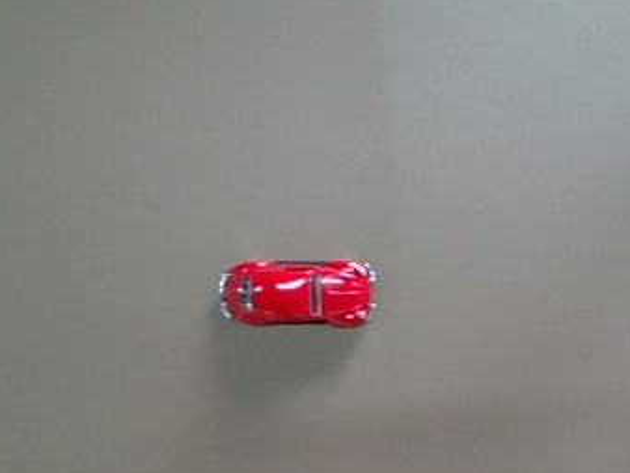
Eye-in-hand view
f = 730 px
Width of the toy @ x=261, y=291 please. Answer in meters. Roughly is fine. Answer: I'd say 0.04 meters.
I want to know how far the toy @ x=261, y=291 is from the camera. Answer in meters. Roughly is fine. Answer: Roughly 0.50 meters.
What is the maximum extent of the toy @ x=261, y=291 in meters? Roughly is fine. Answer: Somewhere around 0.11 meters.
